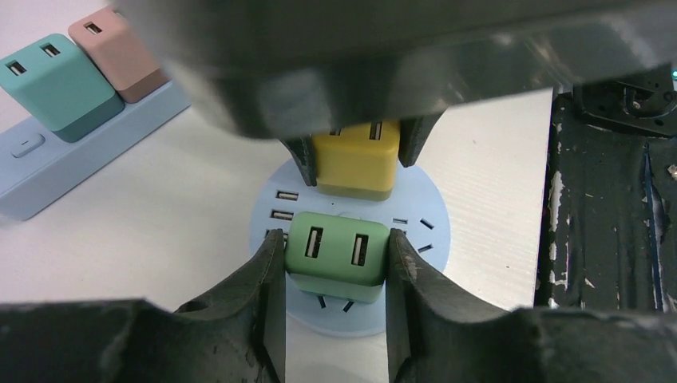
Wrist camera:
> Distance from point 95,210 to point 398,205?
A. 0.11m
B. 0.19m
B
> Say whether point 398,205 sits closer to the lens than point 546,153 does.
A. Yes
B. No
A
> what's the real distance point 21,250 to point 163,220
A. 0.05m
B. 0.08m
B
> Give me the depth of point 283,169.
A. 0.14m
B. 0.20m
B
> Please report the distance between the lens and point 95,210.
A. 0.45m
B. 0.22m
B
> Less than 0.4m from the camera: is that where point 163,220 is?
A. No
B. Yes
B
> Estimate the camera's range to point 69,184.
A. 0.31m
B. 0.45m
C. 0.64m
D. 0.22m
D
